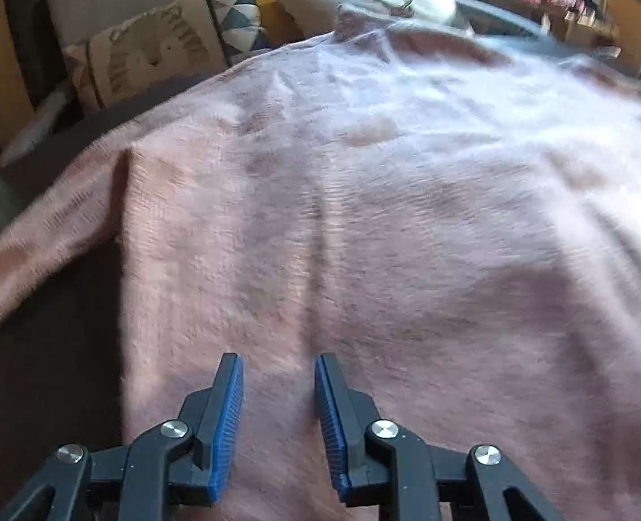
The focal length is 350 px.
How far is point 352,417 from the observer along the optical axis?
0.084 meters

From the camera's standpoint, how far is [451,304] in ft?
0.490

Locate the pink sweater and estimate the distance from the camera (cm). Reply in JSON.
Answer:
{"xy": [398, 226], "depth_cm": 18.3}

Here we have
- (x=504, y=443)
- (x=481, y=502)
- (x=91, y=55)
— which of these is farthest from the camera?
(x=91, y=55)

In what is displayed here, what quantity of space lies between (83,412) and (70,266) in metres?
0.110

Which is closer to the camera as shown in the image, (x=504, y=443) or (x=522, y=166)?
(x=504, y=443)

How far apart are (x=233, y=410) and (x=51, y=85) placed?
1137 millimetres

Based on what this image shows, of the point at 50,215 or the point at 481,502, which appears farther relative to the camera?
the point at 50,215

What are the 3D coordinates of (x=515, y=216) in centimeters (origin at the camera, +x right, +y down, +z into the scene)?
(11.5, -2.6, 17.8)

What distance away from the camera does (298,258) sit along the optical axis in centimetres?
17.1

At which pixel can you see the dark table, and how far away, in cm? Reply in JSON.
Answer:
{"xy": [58, 328], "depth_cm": 16.3}

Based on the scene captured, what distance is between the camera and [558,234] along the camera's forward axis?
0.160 meters

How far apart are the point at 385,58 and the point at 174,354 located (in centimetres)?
39.7

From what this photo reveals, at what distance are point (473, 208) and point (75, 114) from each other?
958 millimetres

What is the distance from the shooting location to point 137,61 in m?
0.640

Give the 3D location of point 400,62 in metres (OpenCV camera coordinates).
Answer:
(0.103, -0.237, 0.361)

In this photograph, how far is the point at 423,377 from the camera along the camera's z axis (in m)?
0.132

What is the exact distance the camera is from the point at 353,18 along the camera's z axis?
420 mm

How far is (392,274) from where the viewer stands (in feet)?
0.537
